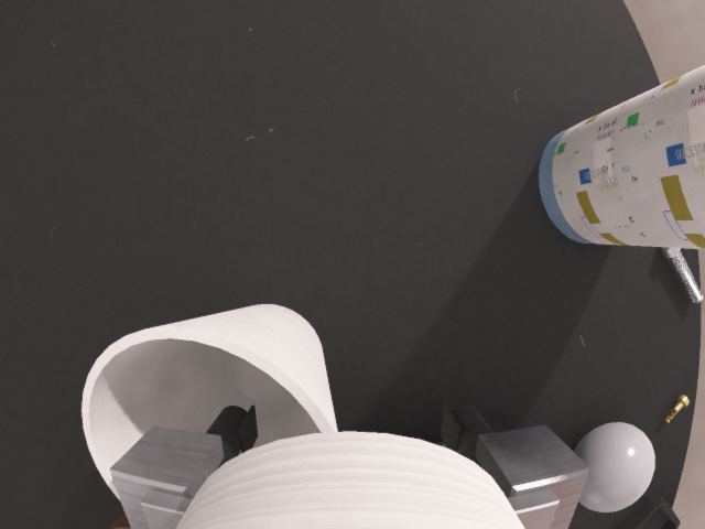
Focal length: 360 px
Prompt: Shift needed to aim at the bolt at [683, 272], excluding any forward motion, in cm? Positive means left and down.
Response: -22.9, -4.9

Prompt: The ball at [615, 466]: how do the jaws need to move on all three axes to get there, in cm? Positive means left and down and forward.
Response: -15.0, 5.7, 1.4

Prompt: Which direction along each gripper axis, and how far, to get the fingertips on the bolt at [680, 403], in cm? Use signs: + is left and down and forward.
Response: -26.1, 5.6, 5.6

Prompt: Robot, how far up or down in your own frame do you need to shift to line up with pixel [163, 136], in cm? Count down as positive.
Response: -12.7

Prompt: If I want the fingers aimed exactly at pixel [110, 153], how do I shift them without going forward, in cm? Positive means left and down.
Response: 14.3, -12.1

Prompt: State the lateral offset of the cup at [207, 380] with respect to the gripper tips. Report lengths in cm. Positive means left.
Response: 7.0

